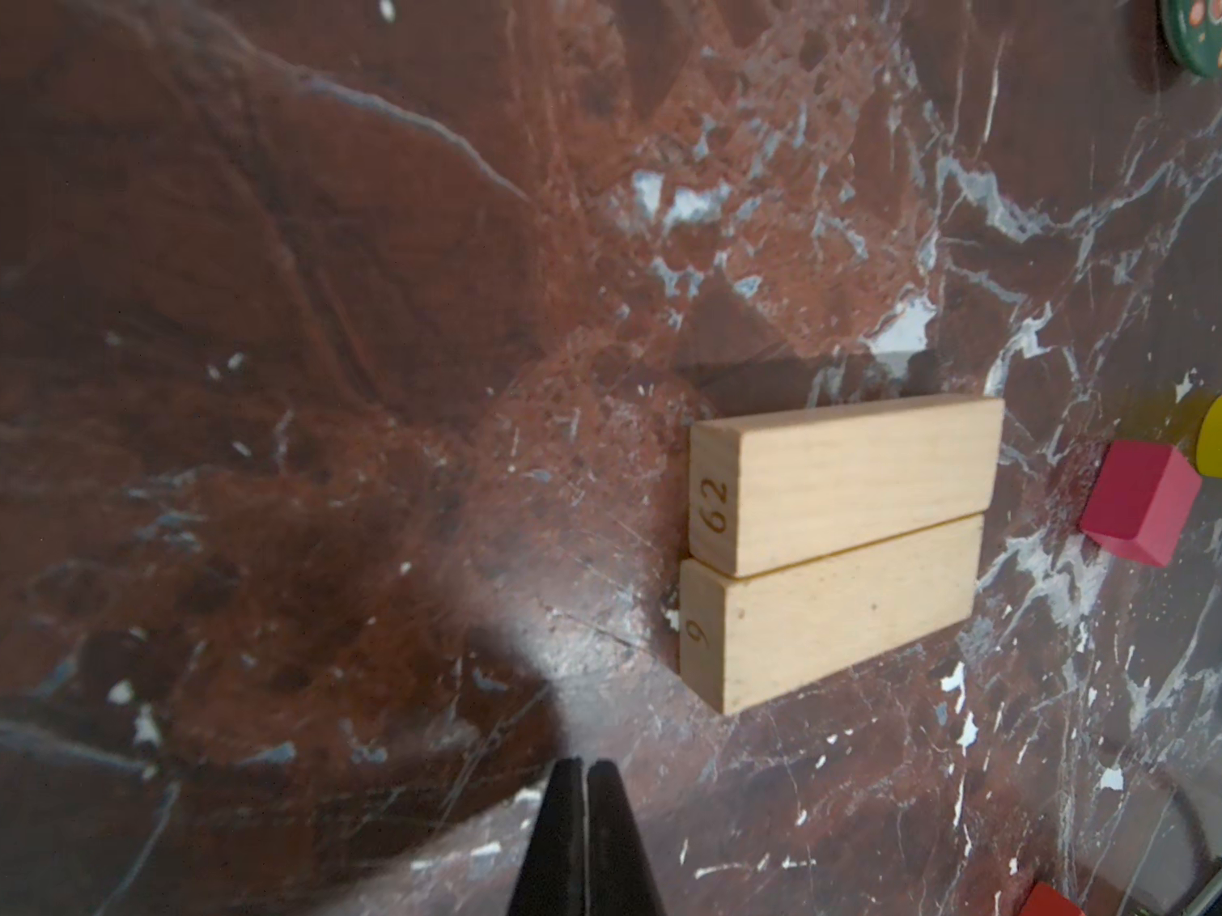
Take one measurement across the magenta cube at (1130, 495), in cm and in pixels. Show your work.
Physical size ≈ 3.1 cm
Edges: (1096, 482), (1186, 518)
Size in pixels = √((1186 − 1096)² + (518 − 482)²) = 97 px
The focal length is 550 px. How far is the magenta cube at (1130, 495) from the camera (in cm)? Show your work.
Distance = focal length × physical size / size in pixels = 550 × 3.1 / 97 = 17.6 cm
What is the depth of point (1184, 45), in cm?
14.2
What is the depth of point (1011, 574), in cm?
16.5
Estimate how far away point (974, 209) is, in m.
0.126
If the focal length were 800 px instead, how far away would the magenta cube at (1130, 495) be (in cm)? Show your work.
Distance = focal length × physical size / size in pixels = 800 × 3.1 / 97 = 25.6 cm
